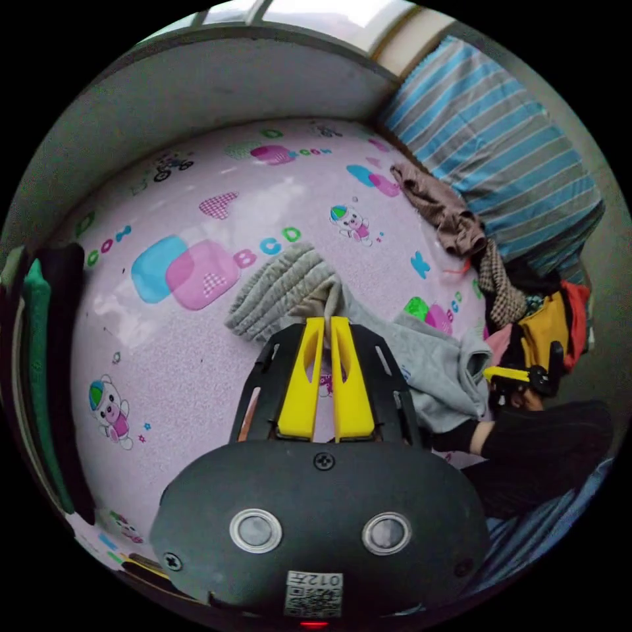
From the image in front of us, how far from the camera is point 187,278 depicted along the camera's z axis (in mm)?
307

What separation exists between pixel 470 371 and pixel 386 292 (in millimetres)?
334

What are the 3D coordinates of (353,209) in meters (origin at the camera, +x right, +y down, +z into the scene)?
(0.105, -0.337, 0.496)

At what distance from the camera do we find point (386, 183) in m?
0.61

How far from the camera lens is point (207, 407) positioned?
0.27 metres

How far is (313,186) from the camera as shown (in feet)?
1.54

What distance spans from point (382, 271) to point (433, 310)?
214 millimetres

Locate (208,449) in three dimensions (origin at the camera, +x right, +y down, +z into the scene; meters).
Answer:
(-0.199, 0.230, 0.253)

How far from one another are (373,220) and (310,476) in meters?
0.61

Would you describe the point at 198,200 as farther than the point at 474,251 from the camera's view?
No

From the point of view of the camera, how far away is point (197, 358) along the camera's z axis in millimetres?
287

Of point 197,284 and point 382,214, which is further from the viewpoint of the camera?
point 382,214

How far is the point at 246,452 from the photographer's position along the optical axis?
4.8 cm

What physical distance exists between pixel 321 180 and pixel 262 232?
0.993 feet

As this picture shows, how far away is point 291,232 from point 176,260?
0.27 metres

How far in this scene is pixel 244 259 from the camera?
1.166 feet

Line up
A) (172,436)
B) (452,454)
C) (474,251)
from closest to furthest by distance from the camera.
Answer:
(172,436) < (452,454) < (474,251)

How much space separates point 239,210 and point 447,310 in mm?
690

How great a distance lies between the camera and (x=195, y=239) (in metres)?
0.33

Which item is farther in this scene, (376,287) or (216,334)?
(376,287)

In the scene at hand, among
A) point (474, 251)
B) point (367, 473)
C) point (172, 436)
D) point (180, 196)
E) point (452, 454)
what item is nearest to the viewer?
point (367, 473)

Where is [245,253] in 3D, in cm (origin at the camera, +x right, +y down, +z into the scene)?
(-15.3, -14.4, 35.8)

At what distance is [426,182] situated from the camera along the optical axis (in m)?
0.60
